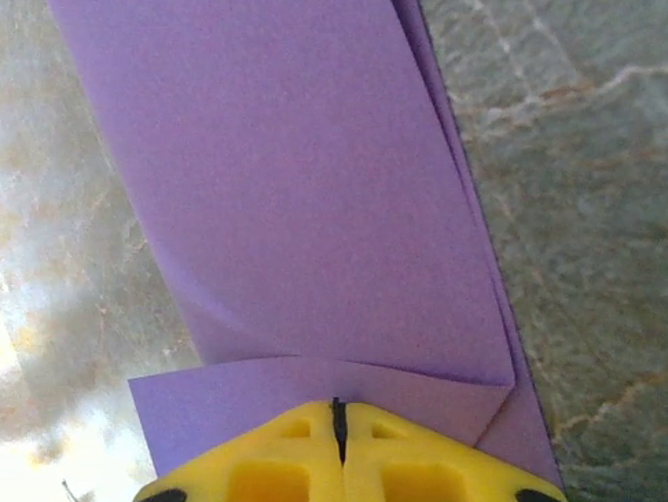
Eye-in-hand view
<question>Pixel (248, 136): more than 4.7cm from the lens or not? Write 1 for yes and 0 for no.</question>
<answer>1</answer>
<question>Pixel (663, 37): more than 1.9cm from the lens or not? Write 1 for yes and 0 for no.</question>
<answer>1</answer>
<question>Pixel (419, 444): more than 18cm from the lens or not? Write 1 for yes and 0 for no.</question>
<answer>0</answer>
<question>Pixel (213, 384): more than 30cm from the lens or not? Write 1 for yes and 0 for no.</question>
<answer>0</answer>
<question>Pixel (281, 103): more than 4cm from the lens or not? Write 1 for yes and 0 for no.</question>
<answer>1</answer>
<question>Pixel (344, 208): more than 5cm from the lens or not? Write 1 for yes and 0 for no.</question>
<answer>1</answer>
